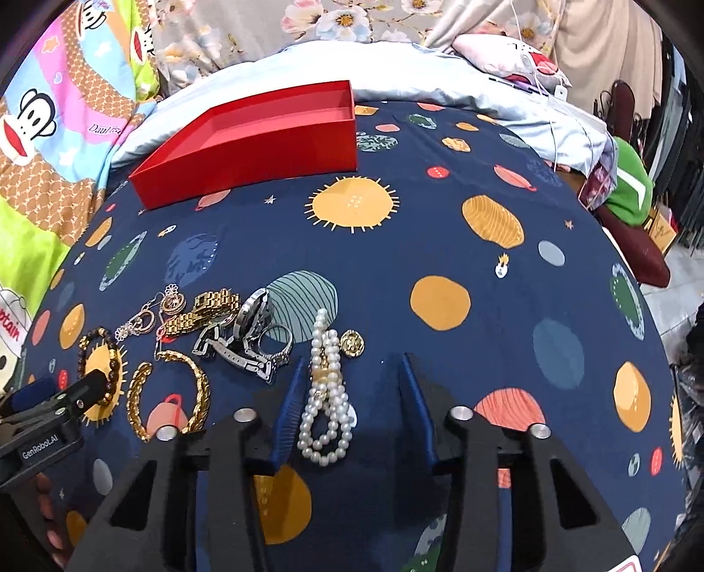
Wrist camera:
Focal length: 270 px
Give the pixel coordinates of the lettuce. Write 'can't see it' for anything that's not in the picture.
can't see it
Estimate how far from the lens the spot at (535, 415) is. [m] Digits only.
0.104
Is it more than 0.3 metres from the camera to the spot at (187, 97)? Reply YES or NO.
YES
